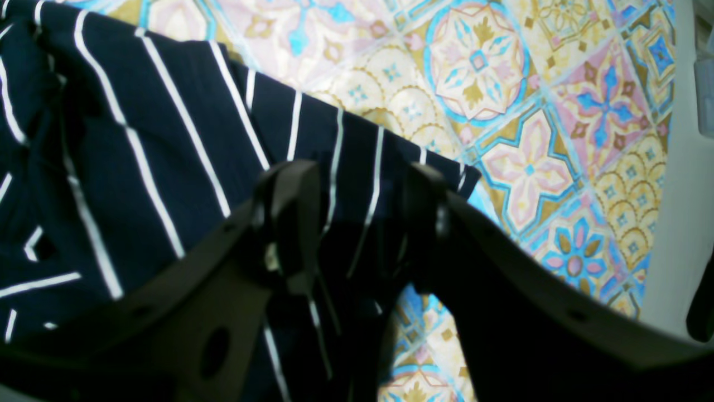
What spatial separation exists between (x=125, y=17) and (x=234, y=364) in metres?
0.171

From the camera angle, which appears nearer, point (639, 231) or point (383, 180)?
point (383, 180)

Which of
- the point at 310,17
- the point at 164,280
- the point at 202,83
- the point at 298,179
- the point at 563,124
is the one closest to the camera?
the point at 164,280

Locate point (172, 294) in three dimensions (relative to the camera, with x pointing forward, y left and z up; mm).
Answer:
(59, 36, -18)

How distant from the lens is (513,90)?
0.221 meters

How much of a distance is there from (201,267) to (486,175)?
0.200 m

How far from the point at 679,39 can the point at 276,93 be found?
361 mm

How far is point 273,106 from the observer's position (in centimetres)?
15.6

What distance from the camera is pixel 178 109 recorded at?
143mm

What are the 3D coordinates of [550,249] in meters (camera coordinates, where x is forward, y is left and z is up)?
(0.237, -0.150, -0.038)

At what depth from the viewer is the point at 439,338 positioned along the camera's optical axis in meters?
0.217

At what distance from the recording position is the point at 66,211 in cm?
12.9

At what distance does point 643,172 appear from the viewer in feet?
0.861

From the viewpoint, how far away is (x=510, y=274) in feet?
0.211

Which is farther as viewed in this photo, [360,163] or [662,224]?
[662,224]

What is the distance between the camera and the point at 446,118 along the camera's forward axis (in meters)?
0.207

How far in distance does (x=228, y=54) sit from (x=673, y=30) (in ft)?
1.225

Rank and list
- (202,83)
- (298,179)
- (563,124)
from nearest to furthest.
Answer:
(298,179)
(202,83)
(563,124)

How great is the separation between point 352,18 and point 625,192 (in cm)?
26.2

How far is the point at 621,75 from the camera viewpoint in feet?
0.821

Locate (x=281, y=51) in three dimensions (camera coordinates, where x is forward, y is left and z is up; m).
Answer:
(0.176, 0.044, 0.086)

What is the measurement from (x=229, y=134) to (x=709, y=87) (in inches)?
16.95

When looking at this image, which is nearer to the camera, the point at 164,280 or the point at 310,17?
the point at 164,280
